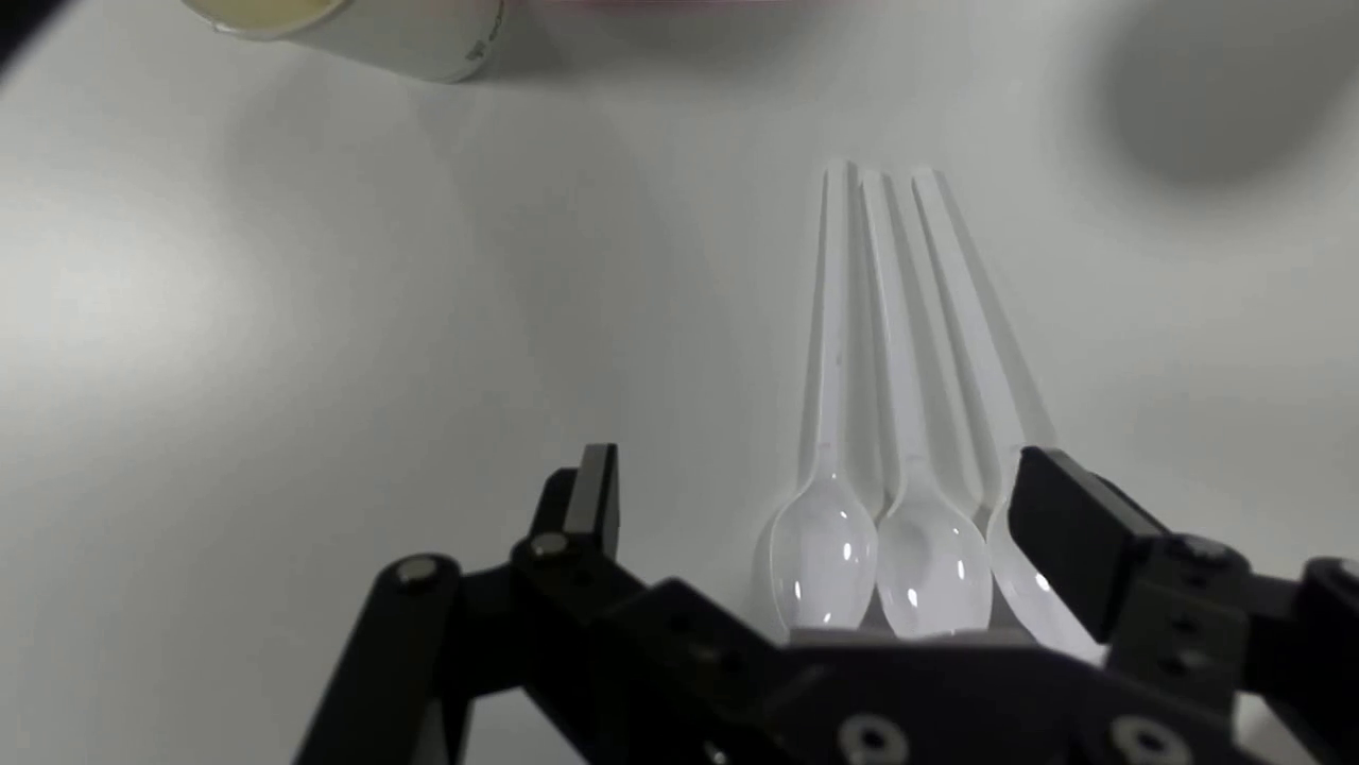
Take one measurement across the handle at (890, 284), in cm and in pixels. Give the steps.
Actual size ≈ 10.2 cm
Edge pixels: (878, 172), (912, 473)
Apparent size = √((912 - 878)² + (473 - 172)²) = 303 px
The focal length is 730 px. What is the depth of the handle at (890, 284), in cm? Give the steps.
Depth = focal length · actual size / apparent size = 730 · 10.2 / 303 = 24.6 cm
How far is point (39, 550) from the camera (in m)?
0.327
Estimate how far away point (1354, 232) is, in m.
0.218
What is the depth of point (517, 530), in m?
0.283
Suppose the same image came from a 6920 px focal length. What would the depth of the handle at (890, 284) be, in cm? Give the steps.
Depth = focal length · actual size / apparent size = 6920 · 10.2 / 303 = 233.0 cm
